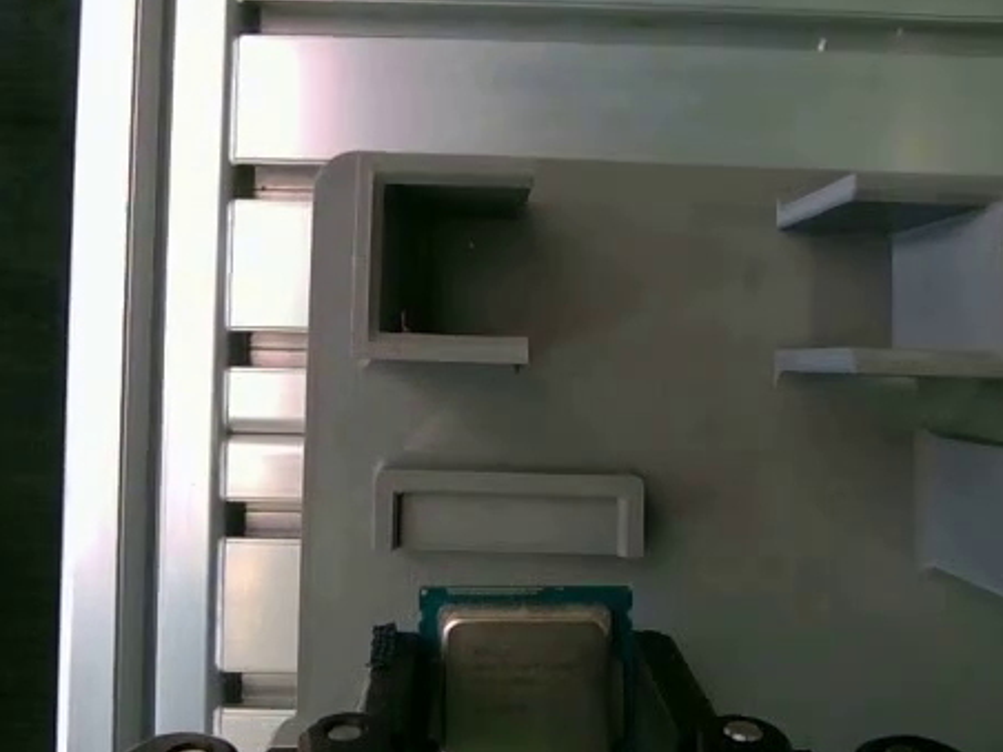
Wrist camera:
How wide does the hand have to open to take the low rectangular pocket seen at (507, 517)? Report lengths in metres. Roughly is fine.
0.02 metres

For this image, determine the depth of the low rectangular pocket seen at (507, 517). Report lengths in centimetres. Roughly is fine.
19 centimetres

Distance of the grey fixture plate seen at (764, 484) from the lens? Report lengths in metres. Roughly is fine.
0.20 metres

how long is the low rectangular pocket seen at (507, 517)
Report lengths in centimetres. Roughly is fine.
6 centimetres

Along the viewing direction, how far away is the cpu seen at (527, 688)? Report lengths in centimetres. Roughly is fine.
15 centimetres

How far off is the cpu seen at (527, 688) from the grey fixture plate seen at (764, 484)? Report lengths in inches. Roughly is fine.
3 inches

